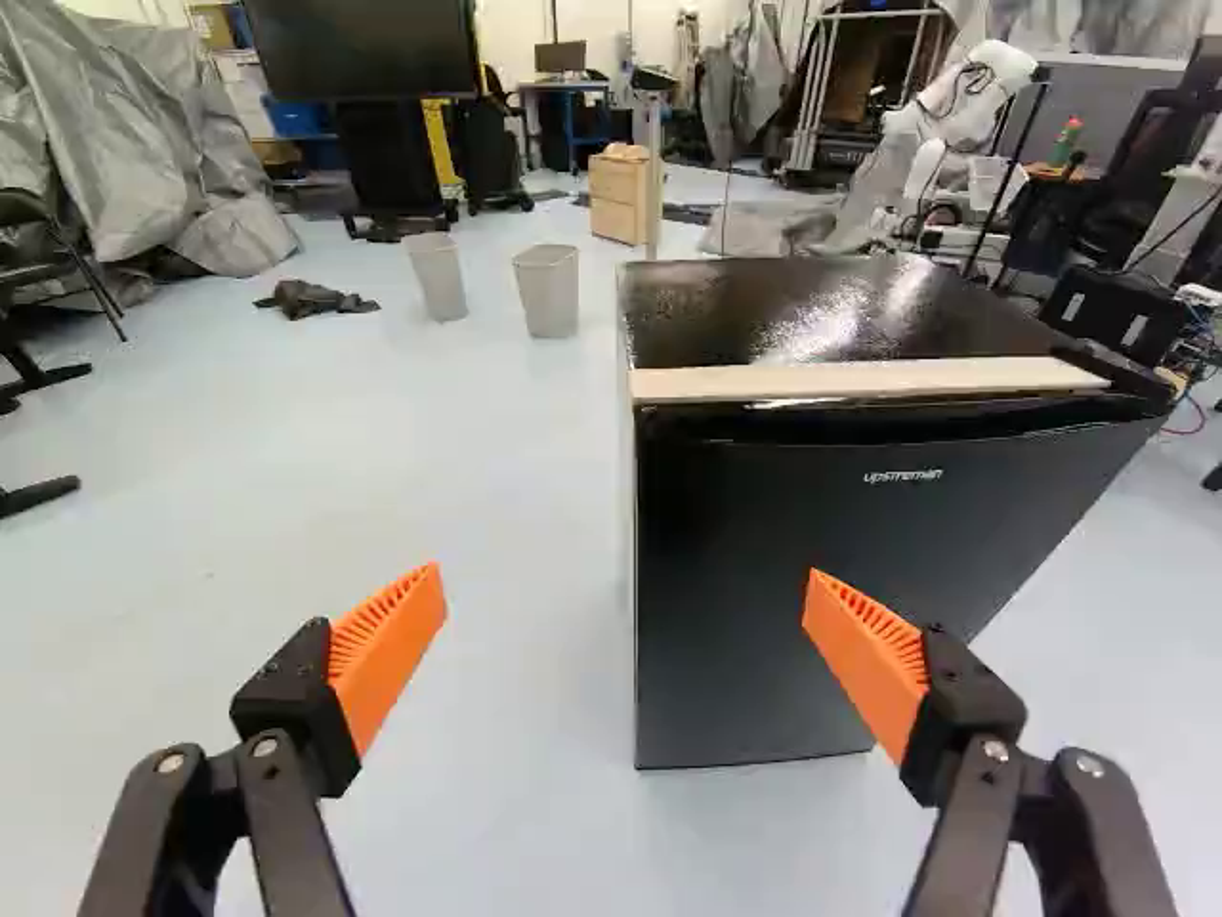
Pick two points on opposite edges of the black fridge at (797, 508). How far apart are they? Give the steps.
True size ≈ 46.5 cm
Opposite edges: (631, 515), (1098, 498)
Apparent size = √((1098 - 631)² + (515 - 498)²) = 467 px
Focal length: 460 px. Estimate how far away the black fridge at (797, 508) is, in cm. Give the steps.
Distance from the camera = focal length × true size / apparent size = 460 × 46.5 / 467 = 45.8 cm
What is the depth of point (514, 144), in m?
4.328
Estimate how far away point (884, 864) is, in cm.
76.0
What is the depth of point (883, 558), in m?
0.481
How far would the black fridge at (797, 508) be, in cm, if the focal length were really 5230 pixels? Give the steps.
Distance from the camera = focal length × true size / apparent size = 5230 × 46.5 / 467 = 520.8 cm
